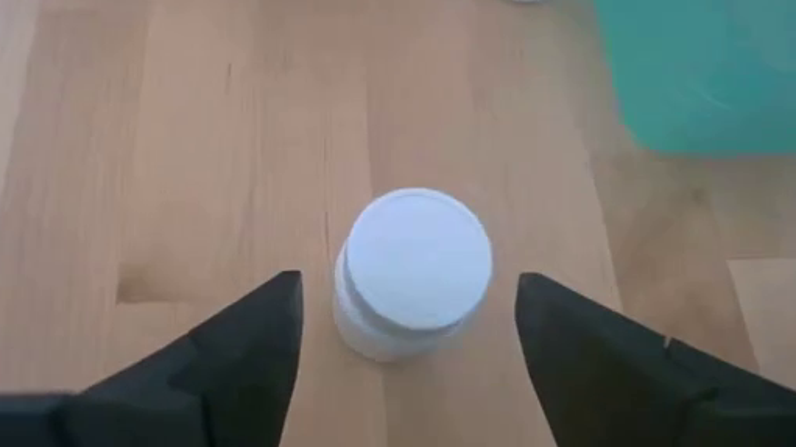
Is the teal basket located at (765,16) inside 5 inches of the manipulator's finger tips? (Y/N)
N
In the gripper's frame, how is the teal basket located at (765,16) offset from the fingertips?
right: 7.2 inches; up: 2.4 inches; forward: 6.4 inches
